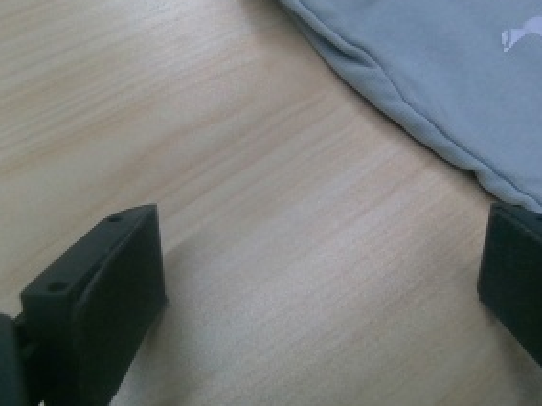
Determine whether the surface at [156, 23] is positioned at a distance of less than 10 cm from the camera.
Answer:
No
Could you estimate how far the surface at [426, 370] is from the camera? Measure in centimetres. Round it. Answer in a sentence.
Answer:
Along the camera's viewing axis, the surface at [426, 370] is 9 cm out.
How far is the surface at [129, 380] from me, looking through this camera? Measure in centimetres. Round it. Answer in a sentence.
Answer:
The estimated depth of the surface at [129, 380] from the camera is 9 cm.
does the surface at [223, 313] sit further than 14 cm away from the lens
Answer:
No
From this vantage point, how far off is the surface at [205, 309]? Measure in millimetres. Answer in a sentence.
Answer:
The camera is separated from the surface at [205, 309] by 101 mm.
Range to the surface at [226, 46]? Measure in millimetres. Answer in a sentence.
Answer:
The z-distance from the camera to the surface at [226, 46] is 145 mm.
